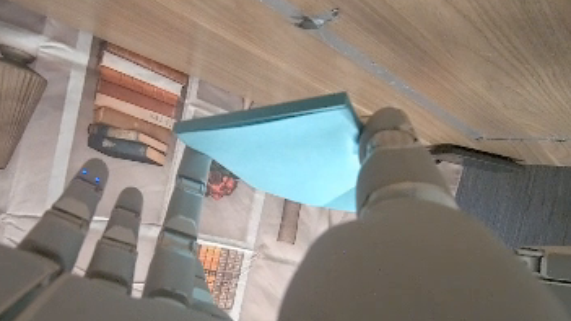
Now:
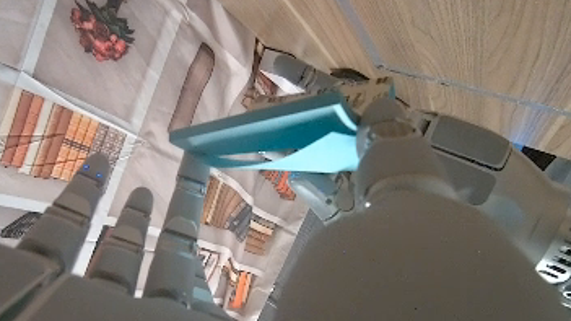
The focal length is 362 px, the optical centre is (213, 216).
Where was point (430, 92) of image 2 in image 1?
[545, 148]
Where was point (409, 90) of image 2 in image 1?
[519, 150]
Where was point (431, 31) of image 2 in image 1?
[529, 108]
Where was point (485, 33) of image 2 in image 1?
out of view
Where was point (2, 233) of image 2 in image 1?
out of view
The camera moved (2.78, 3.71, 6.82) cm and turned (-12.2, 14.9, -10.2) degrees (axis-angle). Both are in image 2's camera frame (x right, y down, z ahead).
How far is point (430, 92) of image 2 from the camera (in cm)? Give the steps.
In image 1: (545, 148)
Lens distortion: small, but non-square pixels can throw off triangulation
Depth by eye ~ 58.9 cm
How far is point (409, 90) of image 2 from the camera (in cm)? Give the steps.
In image 1: (519, 150)
Lens distortion: small, but non-square pixels can throw off triangulation
Depth by eye ~ 62.5 cm
